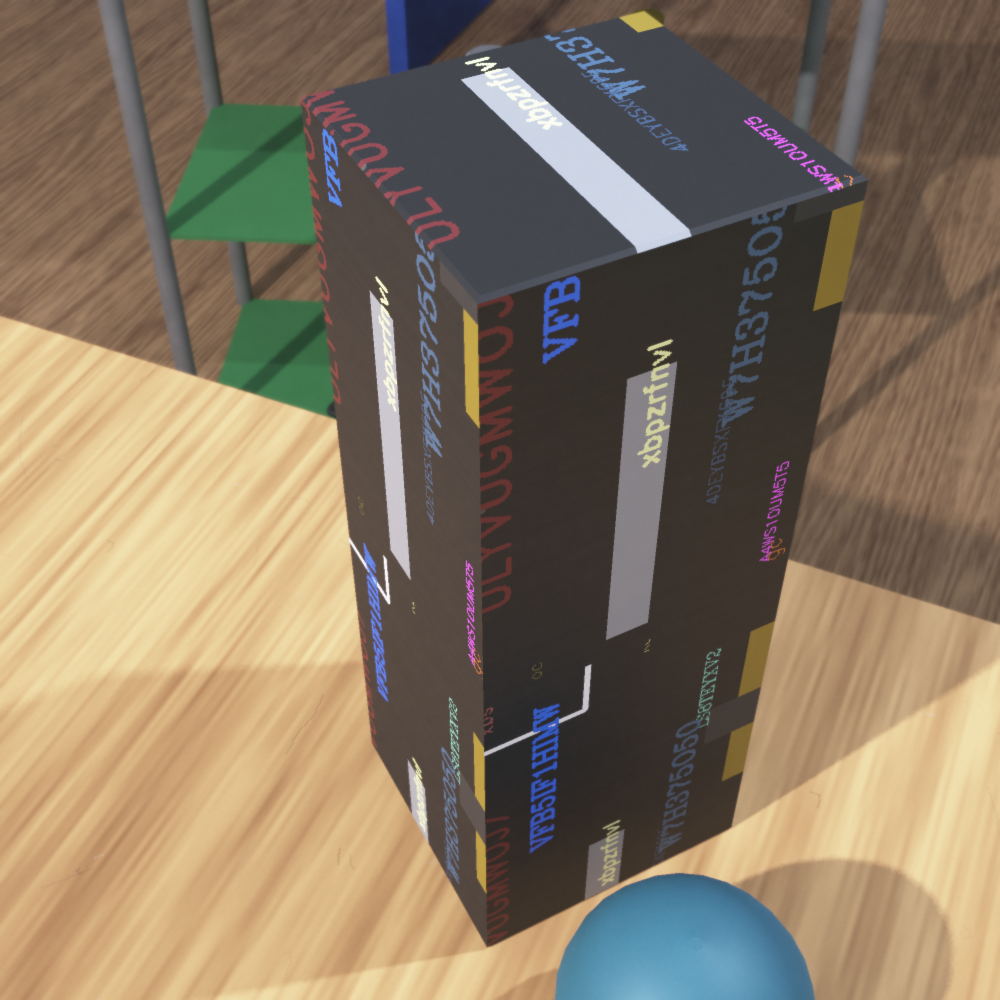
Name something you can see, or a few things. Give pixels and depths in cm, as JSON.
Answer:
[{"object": "box", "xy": [571, 437], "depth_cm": 23.7}]

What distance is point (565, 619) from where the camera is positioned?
27.1 centimetres

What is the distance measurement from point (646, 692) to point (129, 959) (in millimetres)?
148

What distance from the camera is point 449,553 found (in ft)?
0.860

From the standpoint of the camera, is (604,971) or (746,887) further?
(746,887)

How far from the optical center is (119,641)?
1.364 ft

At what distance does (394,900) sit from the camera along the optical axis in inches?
13.98

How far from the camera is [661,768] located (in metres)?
0.329

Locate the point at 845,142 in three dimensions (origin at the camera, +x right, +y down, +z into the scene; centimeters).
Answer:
(32.2, -33.3, 130.1)

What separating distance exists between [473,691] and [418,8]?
2.082 meters

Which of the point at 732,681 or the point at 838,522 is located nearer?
the point at 732,681

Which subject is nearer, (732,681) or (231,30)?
(732,681)

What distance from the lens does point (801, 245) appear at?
0.234 meters

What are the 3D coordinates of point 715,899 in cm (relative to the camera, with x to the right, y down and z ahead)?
(4.6, 8.5, 29.6)

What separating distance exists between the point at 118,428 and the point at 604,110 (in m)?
0.285

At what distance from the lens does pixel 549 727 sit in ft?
0.962

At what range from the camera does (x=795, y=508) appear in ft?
0.935

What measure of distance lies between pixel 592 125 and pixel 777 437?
69mm
